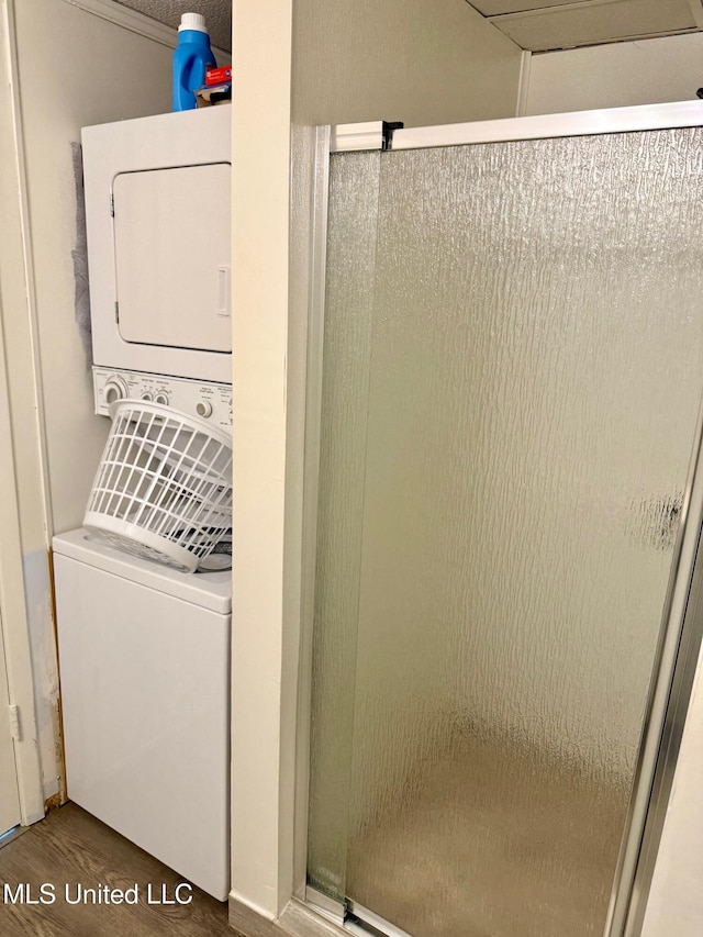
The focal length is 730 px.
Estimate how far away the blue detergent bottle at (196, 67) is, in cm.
172.8
